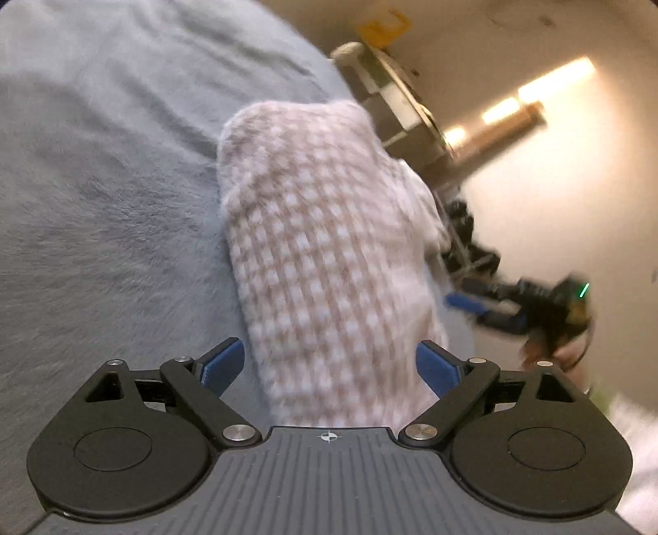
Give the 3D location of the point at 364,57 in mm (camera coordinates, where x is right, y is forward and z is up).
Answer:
(194, 1389, 1165)

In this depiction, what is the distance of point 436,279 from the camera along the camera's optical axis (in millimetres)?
680

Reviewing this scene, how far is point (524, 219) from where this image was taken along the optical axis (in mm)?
1487

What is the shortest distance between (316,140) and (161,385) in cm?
17.9

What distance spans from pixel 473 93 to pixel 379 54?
66.6 cm

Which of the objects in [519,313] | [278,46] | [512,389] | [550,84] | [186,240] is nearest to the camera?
[512,389]

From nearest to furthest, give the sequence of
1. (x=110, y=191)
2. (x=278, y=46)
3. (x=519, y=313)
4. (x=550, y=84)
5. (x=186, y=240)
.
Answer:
1. (x=110, y=191)
2. (x=186, y=240)
3. (x=519, y=313)
4. (x=278, y=46)
5. (x=550, y=84)

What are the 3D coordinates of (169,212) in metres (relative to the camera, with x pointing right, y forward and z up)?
(-0.105, 0.181, 0.038)

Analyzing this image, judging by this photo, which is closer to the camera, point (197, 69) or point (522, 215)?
point (197, 69)

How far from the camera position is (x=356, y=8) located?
124.1 cm

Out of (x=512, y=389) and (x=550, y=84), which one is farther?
(x=550, y=84)

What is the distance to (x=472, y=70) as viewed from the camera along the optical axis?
1.515m

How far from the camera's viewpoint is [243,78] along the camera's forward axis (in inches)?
13.68

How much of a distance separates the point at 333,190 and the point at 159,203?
115 millimetres

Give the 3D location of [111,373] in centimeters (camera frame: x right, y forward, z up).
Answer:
(-7.3, 8.1, -3.4)

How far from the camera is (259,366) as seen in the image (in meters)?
0.184

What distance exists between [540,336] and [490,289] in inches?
2.87

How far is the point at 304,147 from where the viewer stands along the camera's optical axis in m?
0.199

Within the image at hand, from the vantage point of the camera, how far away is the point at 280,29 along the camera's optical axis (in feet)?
2.029

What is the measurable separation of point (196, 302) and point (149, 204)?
70mm

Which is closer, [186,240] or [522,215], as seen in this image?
[186,240]

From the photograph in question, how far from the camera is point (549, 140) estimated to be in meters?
1.351

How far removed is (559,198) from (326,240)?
5.920 ft
